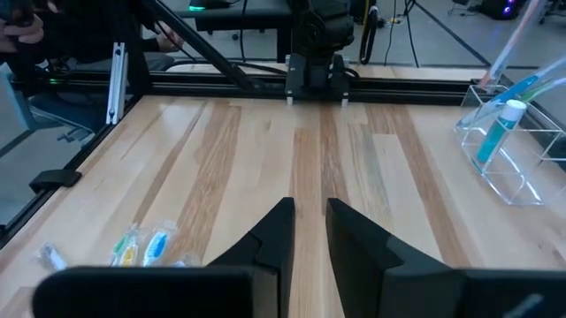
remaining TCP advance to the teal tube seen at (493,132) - 29.9 cm
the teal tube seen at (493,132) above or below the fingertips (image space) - above
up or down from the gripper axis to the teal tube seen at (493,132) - down
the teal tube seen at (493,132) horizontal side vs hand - right
